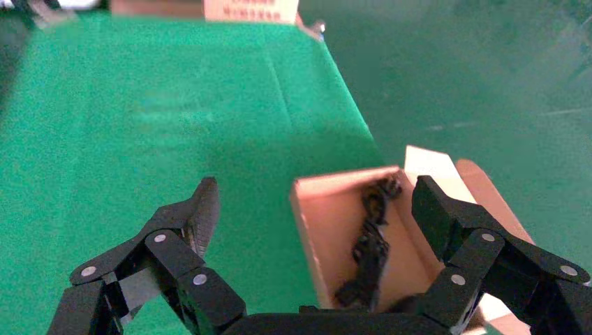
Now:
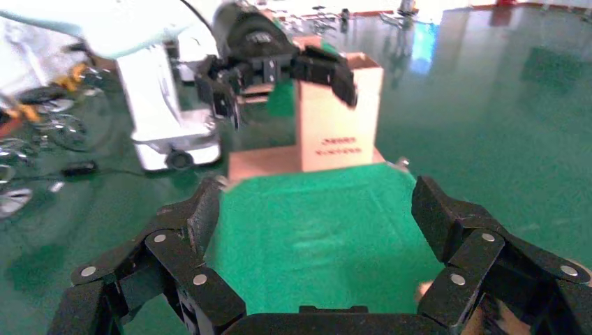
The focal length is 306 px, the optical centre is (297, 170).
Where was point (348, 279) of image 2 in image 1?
[207, 167]
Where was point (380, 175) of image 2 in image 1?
[286, 39]
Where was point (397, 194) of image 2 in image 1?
[302, 66]
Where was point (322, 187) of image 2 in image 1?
[202, 42]
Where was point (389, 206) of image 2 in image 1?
[287, 80]
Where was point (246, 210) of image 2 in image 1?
[74, 57]
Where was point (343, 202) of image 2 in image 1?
[226, 66]
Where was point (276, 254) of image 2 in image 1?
[107, 125]
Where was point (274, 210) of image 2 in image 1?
[119, 63]
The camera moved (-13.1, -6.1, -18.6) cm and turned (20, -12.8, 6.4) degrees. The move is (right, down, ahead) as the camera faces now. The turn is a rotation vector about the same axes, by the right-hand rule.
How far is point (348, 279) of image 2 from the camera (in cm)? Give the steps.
Same point in image 1: (207, 167)
Lens distortion: small
Without the rotation = (207, 167) rotated by (-20, 12.8, -6.4) degrees = (281, 283)
Disparity in x = 281 - 348 = -67 px
Pixels from centre = 281 - 297 = -16 px
Depth = (focal length × move right - pixels from centre × move ahead) / disparity = (306 × (-13.1) - (-16) × (-18.6)) / (-67) = (-4008.6 - 297.6) / (-67) = -4306.2 / (-67) = 64.3 cm
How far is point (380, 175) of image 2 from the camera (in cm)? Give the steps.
Same point in image 1: (286, 39)
Lens distortion: small
Without the rotation = (286, 39) rotated by (-20, 12.8, -6.4) degrees = (346, 150)
Disparity in x = 346 - 380 = -34 px
Pixels from centre = 346 - 297 = 49 px
Depth = (focal length × move right - pixels from centre × move ahead) / disparity = (306 × (-13.1) - 49 × (-18.6)) / (-34) = (-4008.6 - (-911.4)) / (-34) = -3097.2 / (-34) = 91.1 cm
